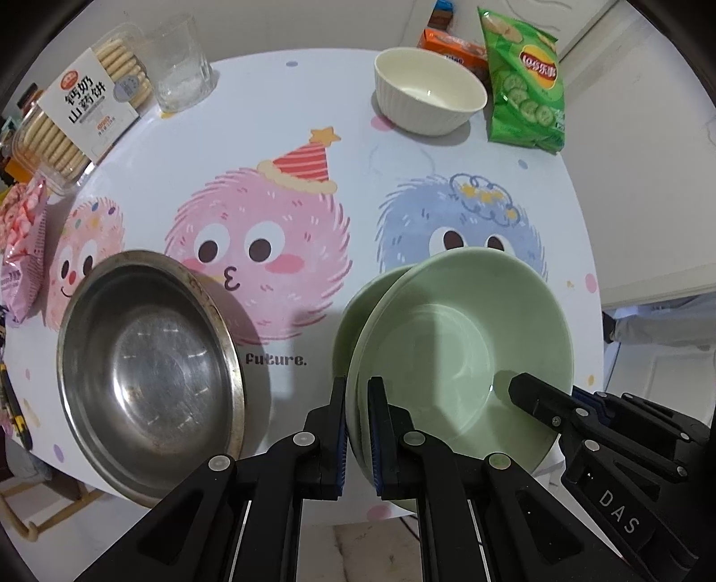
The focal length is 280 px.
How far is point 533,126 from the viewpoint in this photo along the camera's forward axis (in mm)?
216

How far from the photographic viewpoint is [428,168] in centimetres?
23.2

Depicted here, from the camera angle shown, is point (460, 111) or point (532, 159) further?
point (532, 159)

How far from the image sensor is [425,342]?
151 mm

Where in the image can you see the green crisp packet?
(526, 85)

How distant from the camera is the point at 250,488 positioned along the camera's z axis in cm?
6.2

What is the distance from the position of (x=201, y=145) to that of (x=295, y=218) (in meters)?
0.14

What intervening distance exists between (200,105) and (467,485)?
390 millimetres

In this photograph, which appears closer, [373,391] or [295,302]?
[373,391]

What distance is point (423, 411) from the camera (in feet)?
0.49

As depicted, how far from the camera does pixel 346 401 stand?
0.09 metres

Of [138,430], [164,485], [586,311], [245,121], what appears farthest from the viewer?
[586,311]

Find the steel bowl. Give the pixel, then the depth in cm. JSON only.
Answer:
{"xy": [148, 371], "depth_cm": 17.8}

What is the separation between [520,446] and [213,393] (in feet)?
0.69

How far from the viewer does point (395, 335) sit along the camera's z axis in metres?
0.15

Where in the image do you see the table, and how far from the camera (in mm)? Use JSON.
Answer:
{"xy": [313, 147], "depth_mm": 219}

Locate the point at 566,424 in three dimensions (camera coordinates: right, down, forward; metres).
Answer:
(0.093, 0.049, 0.091)

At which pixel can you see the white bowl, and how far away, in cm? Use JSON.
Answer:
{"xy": [427, 96], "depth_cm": 24.5}

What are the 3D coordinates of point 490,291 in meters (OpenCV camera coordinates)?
(0.070, -0.013, 0.136)

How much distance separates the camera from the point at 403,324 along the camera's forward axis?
0.486 feet

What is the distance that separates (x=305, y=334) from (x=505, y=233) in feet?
0.69
